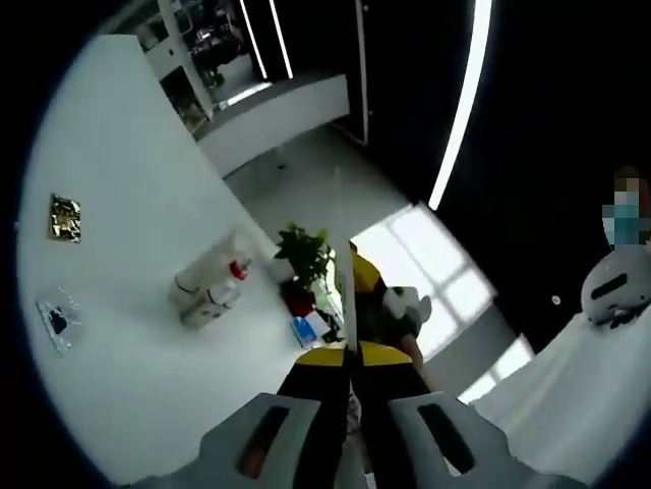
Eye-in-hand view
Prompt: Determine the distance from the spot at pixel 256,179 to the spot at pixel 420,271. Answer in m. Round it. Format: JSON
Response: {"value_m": 2.7}

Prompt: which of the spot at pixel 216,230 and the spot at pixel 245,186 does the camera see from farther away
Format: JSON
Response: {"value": "spot at pixel 245,186"}

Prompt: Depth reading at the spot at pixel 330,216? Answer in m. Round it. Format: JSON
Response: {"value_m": 2.8}

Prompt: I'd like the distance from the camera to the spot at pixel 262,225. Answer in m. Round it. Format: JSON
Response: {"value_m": 2.7}

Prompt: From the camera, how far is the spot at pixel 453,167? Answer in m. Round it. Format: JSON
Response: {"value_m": 1.9}

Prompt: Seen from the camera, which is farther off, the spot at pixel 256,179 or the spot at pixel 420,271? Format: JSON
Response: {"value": "spot at pixel 256,179"}

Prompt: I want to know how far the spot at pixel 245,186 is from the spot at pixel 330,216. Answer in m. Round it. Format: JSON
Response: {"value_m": 1.5}

